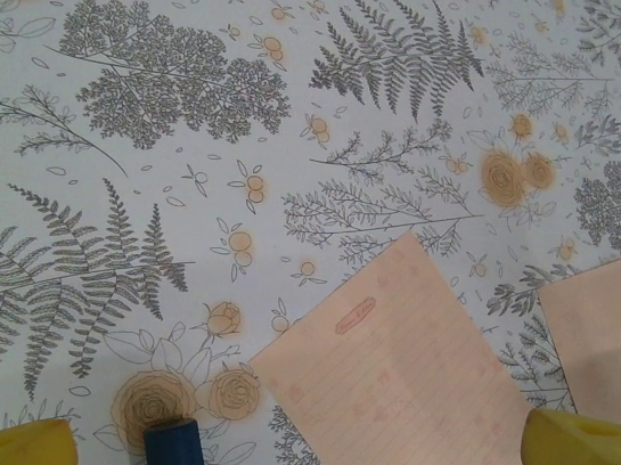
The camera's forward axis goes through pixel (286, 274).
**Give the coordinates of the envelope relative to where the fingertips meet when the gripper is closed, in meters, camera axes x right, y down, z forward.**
[0.244, 0.010, 0.248]

